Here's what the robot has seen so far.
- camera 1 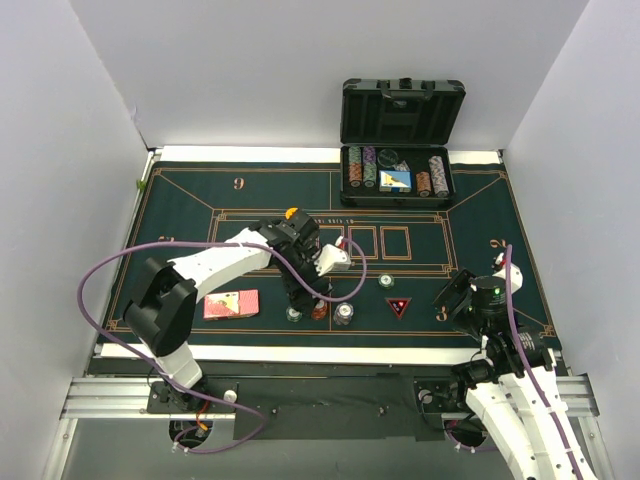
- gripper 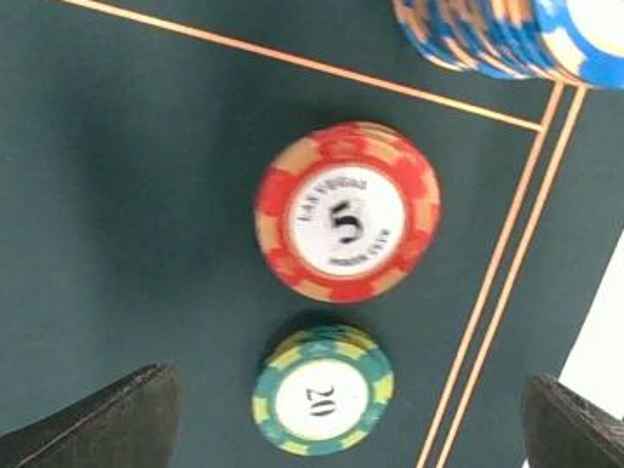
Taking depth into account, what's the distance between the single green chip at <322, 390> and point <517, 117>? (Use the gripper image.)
About 4 in.

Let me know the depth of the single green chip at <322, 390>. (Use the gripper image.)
About 8 in.

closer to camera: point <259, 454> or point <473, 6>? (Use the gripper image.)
Point <473, 6>.

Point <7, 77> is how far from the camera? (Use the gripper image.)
About 7 in.

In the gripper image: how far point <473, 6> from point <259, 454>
About 6 in.

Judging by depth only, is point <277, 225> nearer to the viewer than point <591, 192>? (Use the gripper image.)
Yes.

